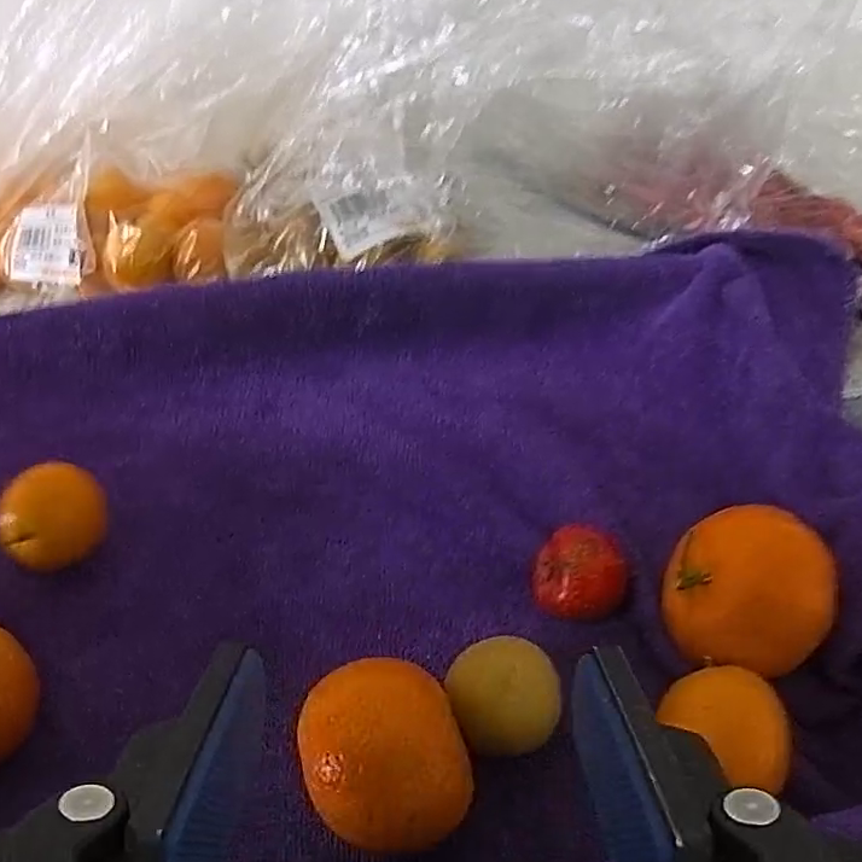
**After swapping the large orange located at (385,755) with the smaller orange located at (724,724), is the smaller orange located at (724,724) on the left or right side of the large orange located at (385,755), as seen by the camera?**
left

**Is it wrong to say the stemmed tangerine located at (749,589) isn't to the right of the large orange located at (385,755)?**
yes

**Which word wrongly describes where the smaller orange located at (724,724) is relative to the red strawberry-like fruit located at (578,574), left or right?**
left

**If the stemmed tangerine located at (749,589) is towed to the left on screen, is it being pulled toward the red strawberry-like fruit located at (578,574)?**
yes

